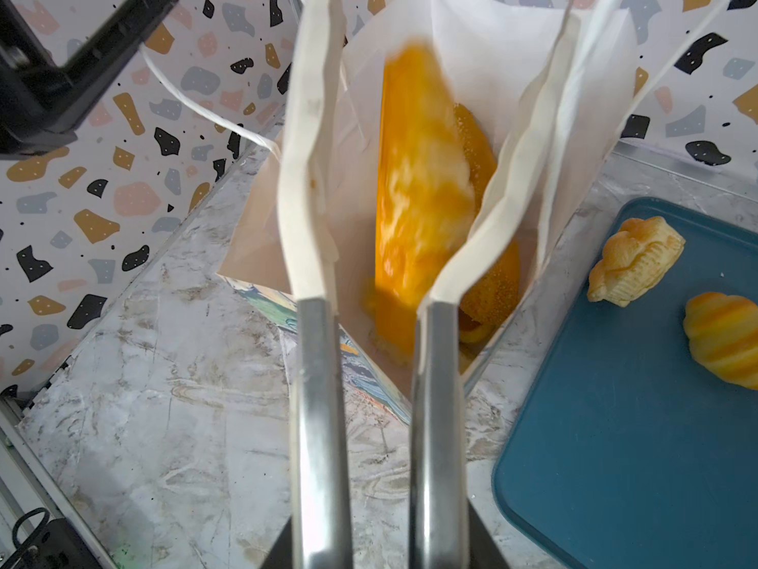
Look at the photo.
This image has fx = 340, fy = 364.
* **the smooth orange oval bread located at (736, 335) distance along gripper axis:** 19 centimeters.
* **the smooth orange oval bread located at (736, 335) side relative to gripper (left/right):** Right.
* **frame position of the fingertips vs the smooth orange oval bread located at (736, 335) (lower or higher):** Lower.
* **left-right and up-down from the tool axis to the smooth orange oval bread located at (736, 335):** Right 31 centimeters; down 7 centimeters.
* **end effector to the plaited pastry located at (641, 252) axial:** 24 centimeters.
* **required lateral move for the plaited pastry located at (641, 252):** Right.
